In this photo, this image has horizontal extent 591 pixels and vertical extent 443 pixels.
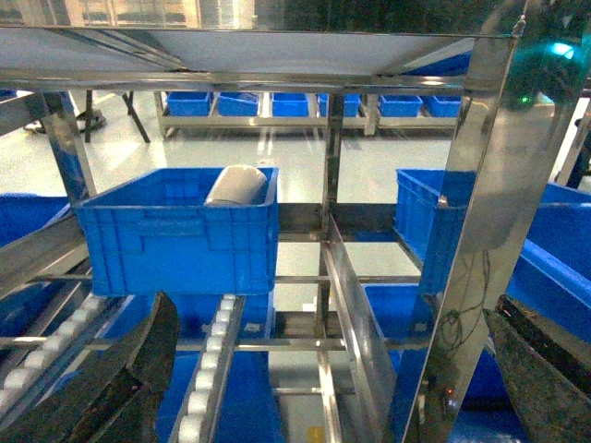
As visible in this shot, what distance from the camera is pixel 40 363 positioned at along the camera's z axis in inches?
19.33

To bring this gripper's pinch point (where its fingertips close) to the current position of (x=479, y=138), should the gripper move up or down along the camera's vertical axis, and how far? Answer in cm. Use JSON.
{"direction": "up", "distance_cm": 6.8}

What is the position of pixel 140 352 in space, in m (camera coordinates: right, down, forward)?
(-0.034, 0.026, 0.077)

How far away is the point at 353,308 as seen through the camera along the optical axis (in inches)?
24.30

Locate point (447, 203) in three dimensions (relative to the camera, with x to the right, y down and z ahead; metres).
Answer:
(0.084, -0.015, 0.220)

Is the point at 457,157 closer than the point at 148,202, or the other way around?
the point at 457,157

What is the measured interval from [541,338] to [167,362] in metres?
0.09

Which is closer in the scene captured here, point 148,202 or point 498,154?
point 498,154

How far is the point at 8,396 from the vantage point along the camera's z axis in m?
0.43

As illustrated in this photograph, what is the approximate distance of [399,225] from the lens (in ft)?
3.33

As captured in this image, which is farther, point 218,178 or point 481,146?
point 218,178

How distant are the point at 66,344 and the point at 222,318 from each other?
0.739 ft

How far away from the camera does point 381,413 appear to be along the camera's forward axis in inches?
17.41

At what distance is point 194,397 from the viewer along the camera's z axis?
1.434 ft

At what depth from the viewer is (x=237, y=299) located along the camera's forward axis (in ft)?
2.21

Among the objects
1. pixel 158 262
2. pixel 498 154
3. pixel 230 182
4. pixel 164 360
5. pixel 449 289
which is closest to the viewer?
pixel 164 360

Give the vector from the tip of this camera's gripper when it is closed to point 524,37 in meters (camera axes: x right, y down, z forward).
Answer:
(0.084, -0.104, 0.057)

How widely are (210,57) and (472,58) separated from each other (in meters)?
0.20

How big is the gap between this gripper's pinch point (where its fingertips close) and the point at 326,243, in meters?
0.90

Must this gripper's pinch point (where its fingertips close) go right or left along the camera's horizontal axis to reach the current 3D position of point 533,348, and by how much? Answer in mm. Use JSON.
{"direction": "right", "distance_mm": 43}

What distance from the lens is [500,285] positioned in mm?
224

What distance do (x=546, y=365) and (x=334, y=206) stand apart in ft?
3.18

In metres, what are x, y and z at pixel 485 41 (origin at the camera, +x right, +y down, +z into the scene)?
(0.085, -0.088, 0.175)

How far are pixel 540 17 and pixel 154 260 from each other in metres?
0.60

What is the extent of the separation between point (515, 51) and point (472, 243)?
97 millimetres

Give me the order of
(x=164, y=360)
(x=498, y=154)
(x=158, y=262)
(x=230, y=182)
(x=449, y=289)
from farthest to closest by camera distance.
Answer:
1. (x=230, y=182)
2. (x=158, y=262)
3. (x=449, y=289)
4. (x=498, y=154)
5. (x=164, y=360)

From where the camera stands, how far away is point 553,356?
7.9cm
